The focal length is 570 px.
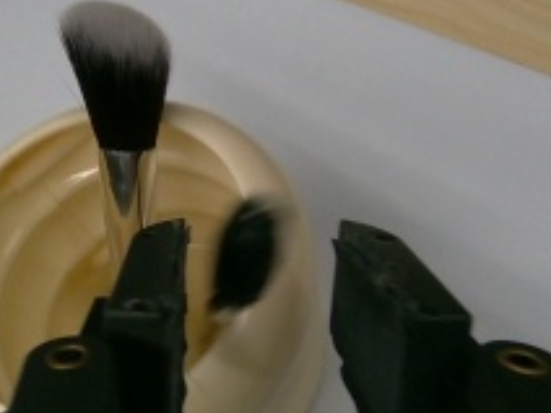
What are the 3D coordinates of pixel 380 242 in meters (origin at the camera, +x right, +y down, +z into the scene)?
(0.017, 0.006, 0.095)

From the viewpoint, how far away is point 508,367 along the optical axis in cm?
7.0

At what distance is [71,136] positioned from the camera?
0.15 meters

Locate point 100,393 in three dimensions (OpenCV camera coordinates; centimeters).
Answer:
(-2.0, 2.1, 6.1)

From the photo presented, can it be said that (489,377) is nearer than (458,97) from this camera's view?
Yes

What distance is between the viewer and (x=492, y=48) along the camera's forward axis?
29.6 centimetres

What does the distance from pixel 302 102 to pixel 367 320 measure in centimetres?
19.2

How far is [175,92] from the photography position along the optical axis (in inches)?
10.81

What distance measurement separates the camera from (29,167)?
6.03 inches

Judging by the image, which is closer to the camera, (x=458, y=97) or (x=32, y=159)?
(x=32, y=159)

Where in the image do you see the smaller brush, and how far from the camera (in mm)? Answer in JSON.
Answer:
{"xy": [245, 258], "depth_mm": 119}

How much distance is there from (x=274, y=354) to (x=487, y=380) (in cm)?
6.6

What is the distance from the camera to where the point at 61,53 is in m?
0.30

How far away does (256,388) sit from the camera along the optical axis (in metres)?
0.13

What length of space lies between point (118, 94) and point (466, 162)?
15.9cm

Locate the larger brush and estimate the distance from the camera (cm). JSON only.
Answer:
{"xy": [118, 81], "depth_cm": 12.7}

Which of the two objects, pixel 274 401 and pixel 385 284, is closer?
pixel 385 284

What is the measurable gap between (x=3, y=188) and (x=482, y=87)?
201mm

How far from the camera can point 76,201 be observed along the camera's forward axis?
175 mm
